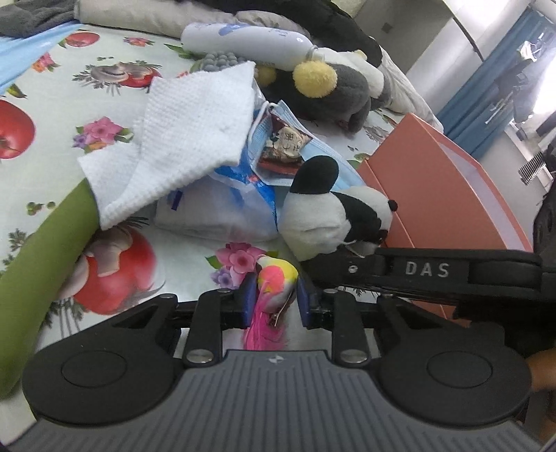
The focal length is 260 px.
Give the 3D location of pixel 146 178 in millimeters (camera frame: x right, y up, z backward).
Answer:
(-82, 26, -147)

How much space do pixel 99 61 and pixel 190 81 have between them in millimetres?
228

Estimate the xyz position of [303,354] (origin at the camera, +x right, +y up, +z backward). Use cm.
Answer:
(0.6, -3.4, -6.0)

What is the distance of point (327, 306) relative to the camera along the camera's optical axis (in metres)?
0.098

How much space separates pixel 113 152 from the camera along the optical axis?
149mm

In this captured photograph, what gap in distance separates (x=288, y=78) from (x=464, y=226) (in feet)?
0.947

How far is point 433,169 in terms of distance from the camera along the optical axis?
0.239 m

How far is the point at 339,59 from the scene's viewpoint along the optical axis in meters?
0.332

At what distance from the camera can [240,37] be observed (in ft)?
0.980

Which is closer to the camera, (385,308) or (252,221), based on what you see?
(385,308)

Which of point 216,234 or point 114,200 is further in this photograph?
point 216,234

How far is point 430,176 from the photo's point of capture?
0.242m

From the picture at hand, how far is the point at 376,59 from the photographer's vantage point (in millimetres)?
519

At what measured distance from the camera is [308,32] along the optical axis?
0.469 m

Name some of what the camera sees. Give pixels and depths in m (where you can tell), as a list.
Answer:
- grey plush (332, 96): 0.314 m
- bedsheet (52, 146)
- white waffle cloth (187, 138): 0.149 m
- small bird toy (274, 283): 0.147 m
- white plastic bag (222, 212): 0.179 m

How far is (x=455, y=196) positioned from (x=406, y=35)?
2161 millimetres

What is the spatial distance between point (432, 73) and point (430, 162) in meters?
2.102

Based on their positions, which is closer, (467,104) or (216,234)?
(216,234)
